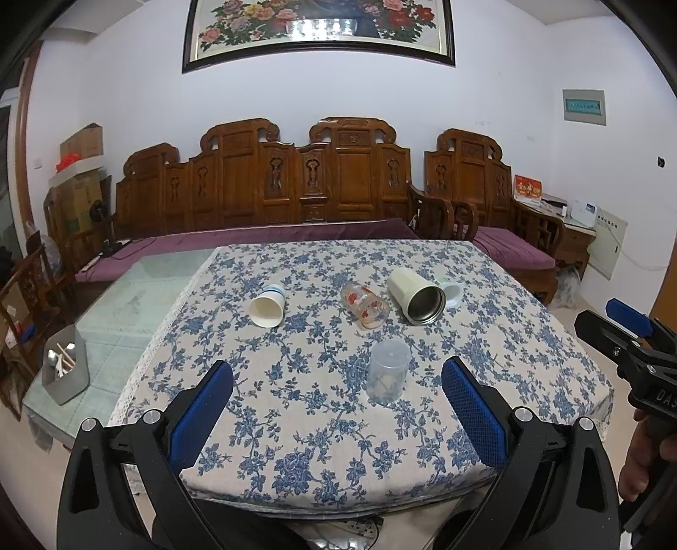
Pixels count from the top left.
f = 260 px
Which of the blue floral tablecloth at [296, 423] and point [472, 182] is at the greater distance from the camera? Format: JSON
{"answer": "point [472, 182]"}

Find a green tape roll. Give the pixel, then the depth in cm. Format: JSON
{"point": null, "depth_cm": null}

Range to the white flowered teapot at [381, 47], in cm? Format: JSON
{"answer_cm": null}

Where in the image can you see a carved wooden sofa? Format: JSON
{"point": [296, 191]}

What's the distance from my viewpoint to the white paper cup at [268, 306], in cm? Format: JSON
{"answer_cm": 49.9}

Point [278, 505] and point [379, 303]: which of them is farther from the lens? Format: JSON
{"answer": "point [379, 303]"}

